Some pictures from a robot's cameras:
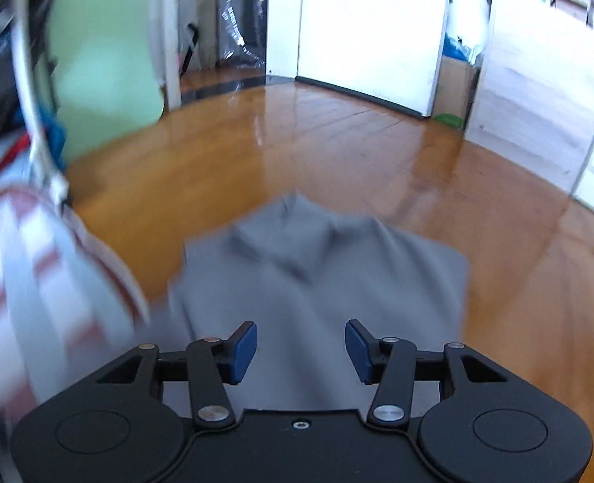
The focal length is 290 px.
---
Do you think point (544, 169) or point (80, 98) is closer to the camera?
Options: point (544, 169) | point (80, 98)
point (80, 98)
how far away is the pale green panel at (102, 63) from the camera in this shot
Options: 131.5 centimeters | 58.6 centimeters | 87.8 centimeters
58.6 centimeters
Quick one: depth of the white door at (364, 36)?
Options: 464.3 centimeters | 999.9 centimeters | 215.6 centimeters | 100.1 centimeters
100.1 centimeters
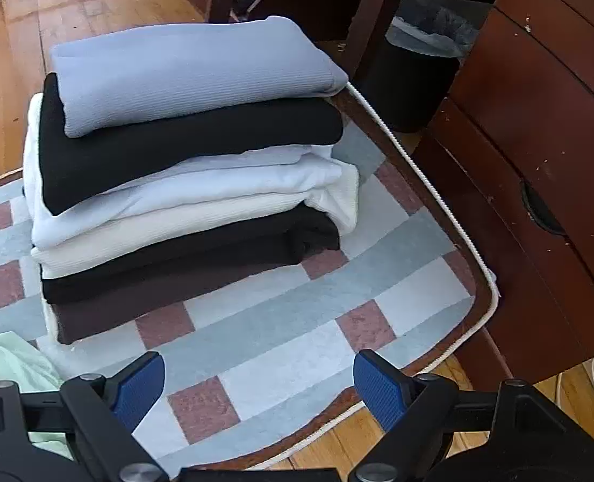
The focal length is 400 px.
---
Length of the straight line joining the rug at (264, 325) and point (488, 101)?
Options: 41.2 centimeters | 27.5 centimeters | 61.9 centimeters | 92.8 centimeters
41.2 centimeters
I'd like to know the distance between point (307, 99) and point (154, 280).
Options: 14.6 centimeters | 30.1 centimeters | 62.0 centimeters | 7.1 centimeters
30.1 centimeters
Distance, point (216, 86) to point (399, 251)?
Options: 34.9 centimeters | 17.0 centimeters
34.9 centimeters
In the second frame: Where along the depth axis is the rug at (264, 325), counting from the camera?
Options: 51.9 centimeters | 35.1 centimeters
51.9 centimeters
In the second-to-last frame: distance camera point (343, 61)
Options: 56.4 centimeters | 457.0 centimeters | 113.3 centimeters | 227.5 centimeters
113.3 centimeters
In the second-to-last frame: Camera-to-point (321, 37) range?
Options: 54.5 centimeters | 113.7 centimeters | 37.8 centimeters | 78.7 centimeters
113.7 centimeters
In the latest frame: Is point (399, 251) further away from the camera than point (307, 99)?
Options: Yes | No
Yes
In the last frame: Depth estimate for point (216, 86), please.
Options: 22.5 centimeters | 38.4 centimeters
38.4 centimeters
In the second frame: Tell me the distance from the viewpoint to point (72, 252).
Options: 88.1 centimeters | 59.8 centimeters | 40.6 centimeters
40.6 centimeters
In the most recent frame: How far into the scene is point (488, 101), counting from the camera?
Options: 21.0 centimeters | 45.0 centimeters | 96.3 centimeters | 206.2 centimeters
45.0 centimeters
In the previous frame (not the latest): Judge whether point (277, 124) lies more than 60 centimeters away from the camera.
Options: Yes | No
Yes
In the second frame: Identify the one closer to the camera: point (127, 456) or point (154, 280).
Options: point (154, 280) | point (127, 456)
point (127, 456)
